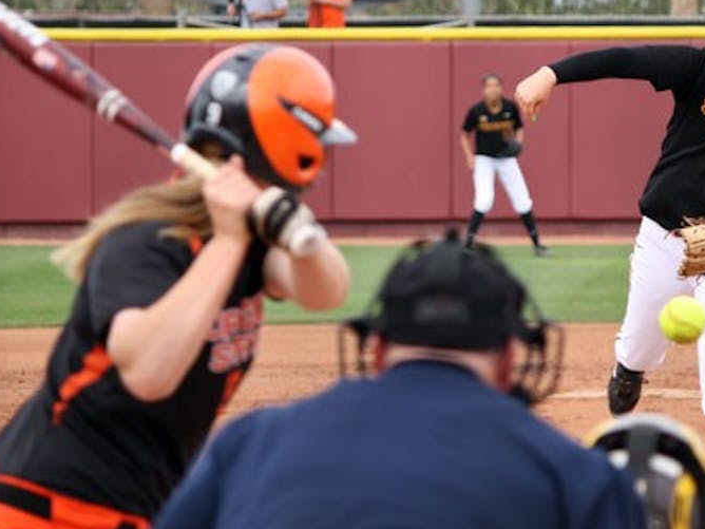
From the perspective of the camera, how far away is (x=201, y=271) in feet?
22.3

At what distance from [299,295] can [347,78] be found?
38.0 m

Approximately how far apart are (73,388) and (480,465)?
2.11 meters

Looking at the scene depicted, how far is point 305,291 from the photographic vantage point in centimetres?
750

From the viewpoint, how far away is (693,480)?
599 centimetres

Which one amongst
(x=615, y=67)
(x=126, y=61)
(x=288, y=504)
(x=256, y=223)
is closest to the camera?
(x=288, y=504)

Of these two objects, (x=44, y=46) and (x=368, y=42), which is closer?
(x=44, y=46)

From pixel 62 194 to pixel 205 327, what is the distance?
39.1 meters

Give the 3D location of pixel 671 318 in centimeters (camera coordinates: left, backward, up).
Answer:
(-112, -1354, -19)

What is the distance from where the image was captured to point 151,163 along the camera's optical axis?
45.9m

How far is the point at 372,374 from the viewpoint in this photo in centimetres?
1001

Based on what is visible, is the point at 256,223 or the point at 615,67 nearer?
the point at 256,223

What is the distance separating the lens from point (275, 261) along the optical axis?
301 inches

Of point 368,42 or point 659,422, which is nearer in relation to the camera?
point 659,422

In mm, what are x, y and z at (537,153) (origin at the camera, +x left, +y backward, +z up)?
(-2202, -45722, 1318)

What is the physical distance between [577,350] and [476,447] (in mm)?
20220

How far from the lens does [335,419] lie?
5427 millimetres

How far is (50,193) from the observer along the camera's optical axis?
150ft

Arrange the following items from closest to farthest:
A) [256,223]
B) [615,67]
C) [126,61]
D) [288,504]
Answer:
[288,504], [256,223], [615,67], [126,61]

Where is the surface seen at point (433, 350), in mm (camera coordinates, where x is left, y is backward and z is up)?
(-116, -5543, -123)

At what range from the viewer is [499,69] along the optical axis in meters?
45.7

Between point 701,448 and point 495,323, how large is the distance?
654mm

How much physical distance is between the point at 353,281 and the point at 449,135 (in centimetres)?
1065
